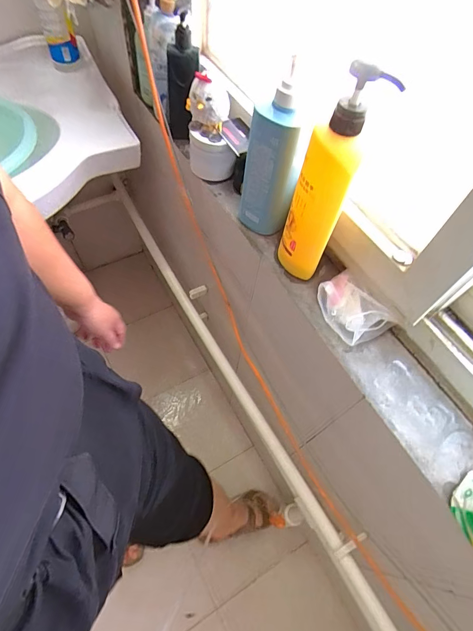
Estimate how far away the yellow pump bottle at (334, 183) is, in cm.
42.4
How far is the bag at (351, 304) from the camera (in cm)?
48.9
